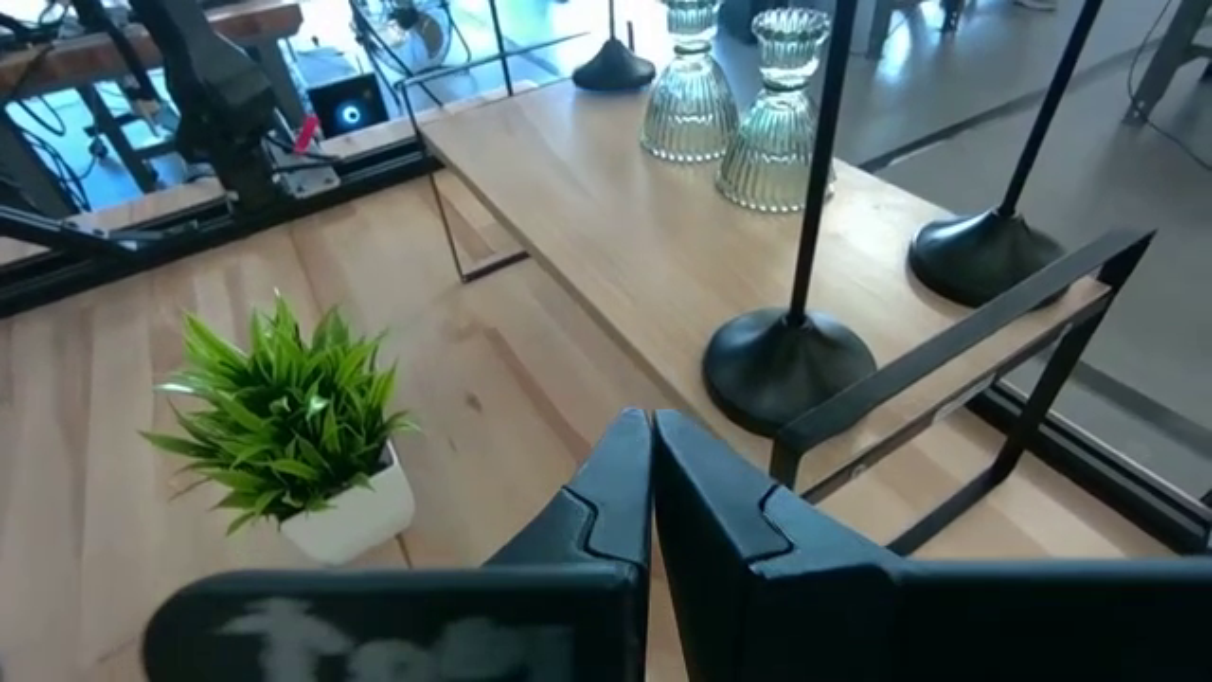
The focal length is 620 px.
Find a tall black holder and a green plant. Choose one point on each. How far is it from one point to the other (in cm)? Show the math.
Tall black holder: pixel (978, 252), depth ≈ 27.1 cm
Green plant: pixel (292, 427), depth ≈ 28.5 cm
Gap across the image ≈ 32.1 cm
Depth gap = 28.5 - 27.1 = 1.4 cm
Straight-line distance = sqrt(gap across the image^2 + depth gap^2) = sqrt(32.1^2 + 1.4^2) = 32.1 cm
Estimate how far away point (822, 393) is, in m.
0.23
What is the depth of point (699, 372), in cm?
25.8
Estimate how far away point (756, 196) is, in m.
0.34
